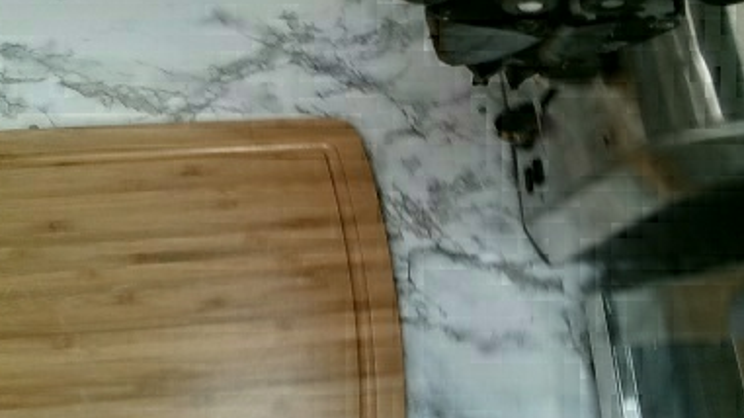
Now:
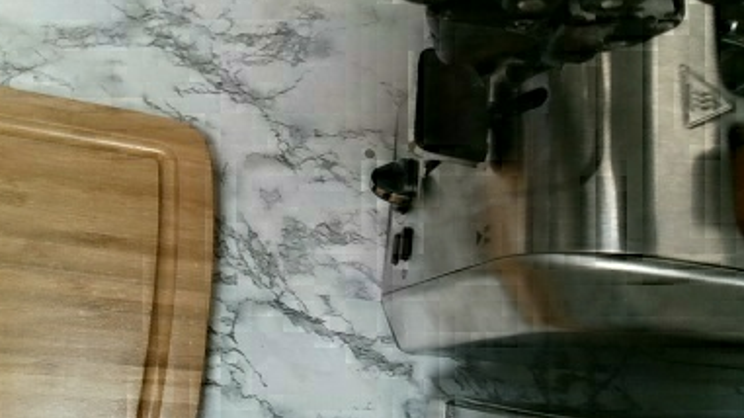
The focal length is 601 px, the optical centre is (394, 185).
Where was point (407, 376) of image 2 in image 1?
[559, 288]
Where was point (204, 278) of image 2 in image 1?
[380, 237]
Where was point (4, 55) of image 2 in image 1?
[186, 99]
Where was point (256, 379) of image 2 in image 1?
[437, 311]
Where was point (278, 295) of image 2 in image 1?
[437, 242]
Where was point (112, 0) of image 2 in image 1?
[251, 35]
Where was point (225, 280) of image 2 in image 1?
[394, 238]
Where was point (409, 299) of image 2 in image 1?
[550, 215]
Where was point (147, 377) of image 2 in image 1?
[358, 320]
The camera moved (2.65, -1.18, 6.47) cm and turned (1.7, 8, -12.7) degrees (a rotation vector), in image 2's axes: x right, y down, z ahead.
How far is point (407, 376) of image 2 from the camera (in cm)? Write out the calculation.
In image 1: (559, 288)
Lens distortion: small
Corrected for the turn = (559, 288) rotated by (-1.7, -8, 12.7) degrees = (445, 328)
Shift in y = 328 - 376 = -48 px
Pixels from centre = 328 - 185 = 143 px
Depth = (focal length * move down - pixels from centre * move ahead) / shift = (601 * (-1.18) - 143 * 6.47) / (-48) = (-709.18 - 925.21) / (-48) = -1634.39 / (-48) = 34.0 cm
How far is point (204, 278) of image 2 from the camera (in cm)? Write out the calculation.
In image 1: (380, 237)
Lens distortion: small
Corrected for the turn = (380, 237) rotated by (-1.7, -8, 12.7) degrees = (282, 242)
Shift in x = 282 - 204 = 78 px
Pixels from centre = 282 - 394 = -112 px
Depth = (focal length * move right - pixels from centre * move ahead) / shift = (601 * 2.65 - (-112) * 6.47) / 78 = (1592.65 - (-724.64)) / 78 = 2317.29 / 78 = 29.7 cm
